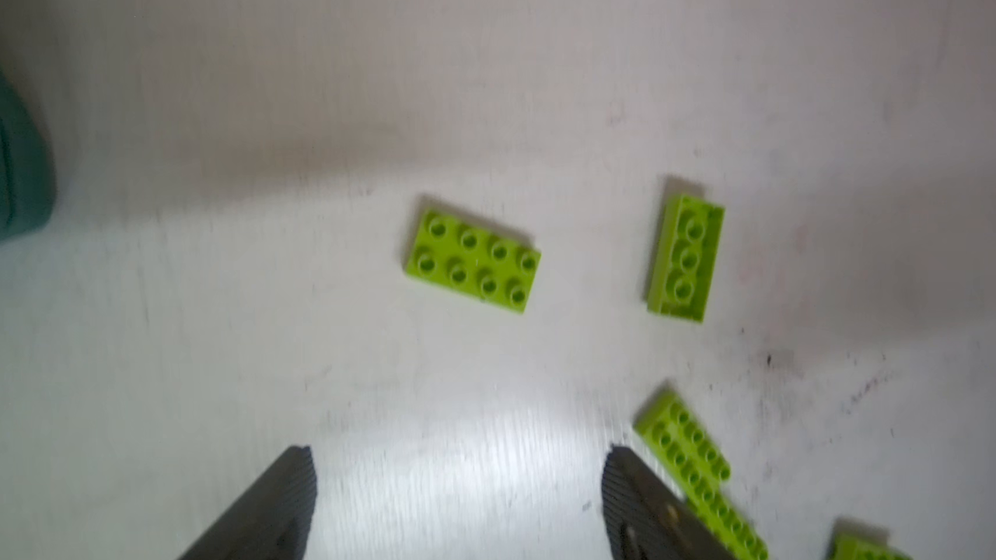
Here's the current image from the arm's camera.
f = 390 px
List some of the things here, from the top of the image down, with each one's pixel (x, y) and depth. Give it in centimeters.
1. green toy brick: [456, 255]; 18.5 cm
2. green toy brick: [682, 272]; 22.0 cm
3. green toy brick: [674, 435]; 22.3 cm

